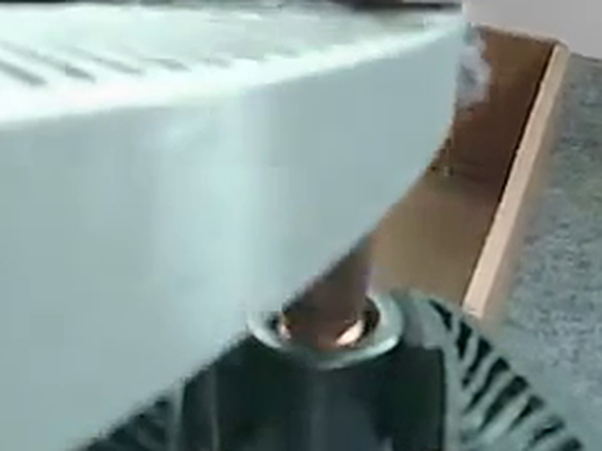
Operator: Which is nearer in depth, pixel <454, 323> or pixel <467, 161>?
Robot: Pixel <454, 323> sits closer.
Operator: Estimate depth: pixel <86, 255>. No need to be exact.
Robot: Maybe 0.06m.
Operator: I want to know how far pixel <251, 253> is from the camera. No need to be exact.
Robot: I'd estimate 0.07m.
